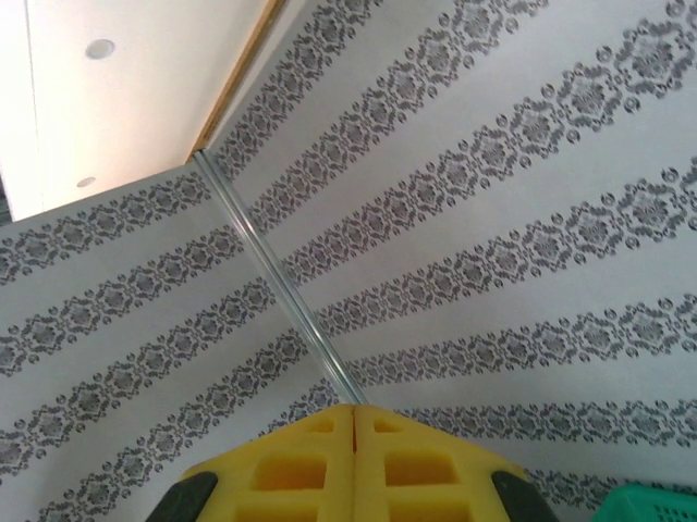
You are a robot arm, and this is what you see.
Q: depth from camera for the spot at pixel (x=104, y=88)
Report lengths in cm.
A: About 231.7 centimetres.
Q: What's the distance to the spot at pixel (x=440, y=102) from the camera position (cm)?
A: Roughly 54.2 centimetres from the viewpoint.
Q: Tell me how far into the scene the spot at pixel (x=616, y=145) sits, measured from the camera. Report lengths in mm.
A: Somewhere near 435 millimetres.
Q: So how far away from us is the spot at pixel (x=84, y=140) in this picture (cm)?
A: Maybe 266.0 centimetres.
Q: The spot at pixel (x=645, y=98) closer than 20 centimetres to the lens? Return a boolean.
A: false
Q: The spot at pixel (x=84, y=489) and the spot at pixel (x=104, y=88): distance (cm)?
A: Around 229.9 centimetres, point to point.
